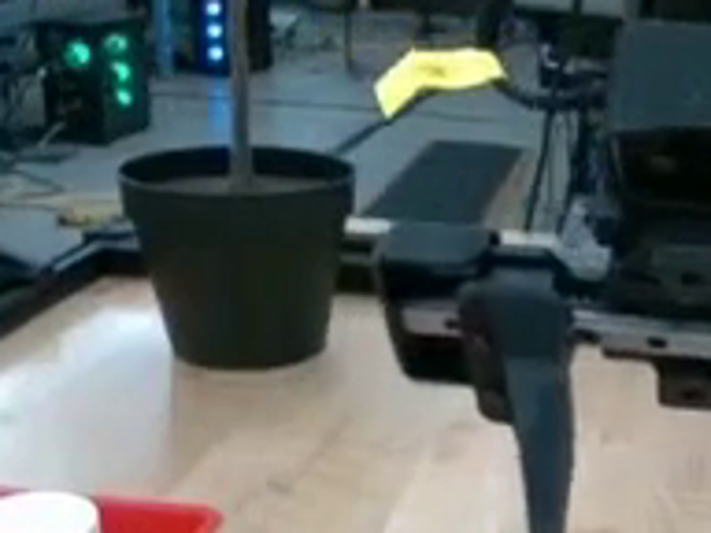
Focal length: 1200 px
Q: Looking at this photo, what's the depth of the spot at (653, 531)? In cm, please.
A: 47.5 centimeters.
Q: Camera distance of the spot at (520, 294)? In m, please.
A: 0.328 meters.
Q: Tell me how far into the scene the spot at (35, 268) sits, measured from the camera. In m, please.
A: 0.764 meters.
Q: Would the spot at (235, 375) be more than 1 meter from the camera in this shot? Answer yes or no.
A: No.
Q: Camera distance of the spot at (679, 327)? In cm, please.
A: 33.2 centimeters.
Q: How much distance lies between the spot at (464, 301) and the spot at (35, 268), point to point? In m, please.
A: 0.478 meters.
